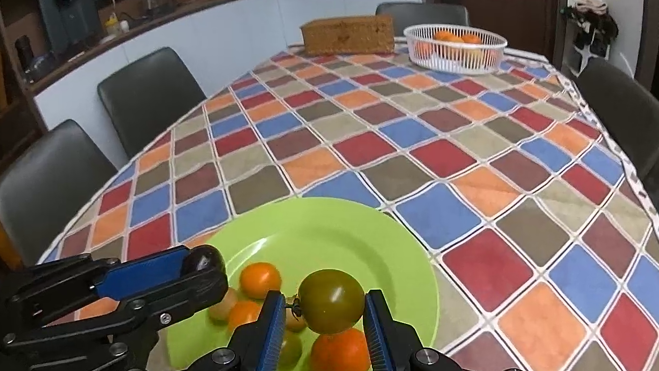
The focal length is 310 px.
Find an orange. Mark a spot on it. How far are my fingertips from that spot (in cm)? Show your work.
Where the fingertips would meet: at (326, 300), depth ≈ 12.9 cm
Orange: at (260, 278), depth ≈ 23.0 cm
Ahead = object depth - fingertip depth = 23.0 - 12.9 = 10.1 cm
Right of the fingertips ≈ -5.1 cm
Down from the fingertips ≈ 1.2 cm
Total distance = √(ahead² + right² + down²) = √(10.1² + (-5.1)² + 1.2²) = 11.4 cm
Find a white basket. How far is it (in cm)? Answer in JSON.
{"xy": [433, 54], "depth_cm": 60.9}
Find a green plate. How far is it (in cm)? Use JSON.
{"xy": [304, 235], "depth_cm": 28.8}
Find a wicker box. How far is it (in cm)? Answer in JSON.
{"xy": [359, 34], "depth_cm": 71.9}
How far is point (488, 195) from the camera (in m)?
0.303
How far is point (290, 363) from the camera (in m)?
0.197
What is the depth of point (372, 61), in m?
0.699
